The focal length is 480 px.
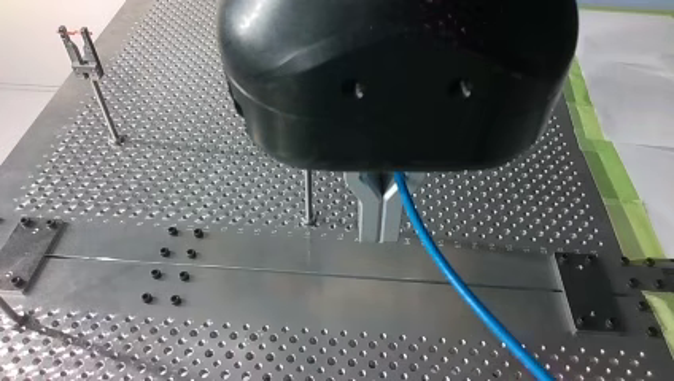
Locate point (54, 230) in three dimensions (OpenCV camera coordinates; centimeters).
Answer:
(-33.3, 3.5, 56.5)

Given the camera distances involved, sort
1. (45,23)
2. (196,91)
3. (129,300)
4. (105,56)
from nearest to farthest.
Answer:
(129,300) → (196,91) → (105,56) → (45,23)

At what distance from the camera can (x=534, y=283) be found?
1.773 ft

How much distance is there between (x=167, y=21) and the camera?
90.0 centimetres

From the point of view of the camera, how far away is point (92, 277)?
0.528 metres

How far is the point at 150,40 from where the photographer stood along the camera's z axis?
2.810 feet

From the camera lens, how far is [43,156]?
25.65 inches

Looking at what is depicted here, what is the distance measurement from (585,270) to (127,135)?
617mm

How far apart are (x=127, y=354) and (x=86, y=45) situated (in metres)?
0.355

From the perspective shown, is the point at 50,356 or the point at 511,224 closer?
the point at 50,356

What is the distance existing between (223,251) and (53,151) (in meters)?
0.302

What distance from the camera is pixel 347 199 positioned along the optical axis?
617mm

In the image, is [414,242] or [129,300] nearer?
[129,300]

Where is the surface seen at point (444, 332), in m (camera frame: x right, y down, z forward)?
(0.106, 0.135, 0.496)

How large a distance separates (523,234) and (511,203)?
0.049 meters

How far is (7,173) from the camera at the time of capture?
2.061ft

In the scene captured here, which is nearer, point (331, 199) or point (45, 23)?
point (331, 199)

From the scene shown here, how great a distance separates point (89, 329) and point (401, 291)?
322 mm

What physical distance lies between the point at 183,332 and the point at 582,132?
2.013 feet

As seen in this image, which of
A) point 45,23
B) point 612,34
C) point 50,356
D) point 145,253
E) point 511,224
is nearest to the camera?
point 50,356

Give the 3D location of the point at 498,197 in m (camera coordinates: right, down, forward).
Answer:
(0.203, -0.005, 0.626)

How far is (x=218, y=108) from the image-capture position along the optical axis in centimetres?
73.4

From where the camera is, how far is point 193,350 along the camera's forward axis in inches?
18.76
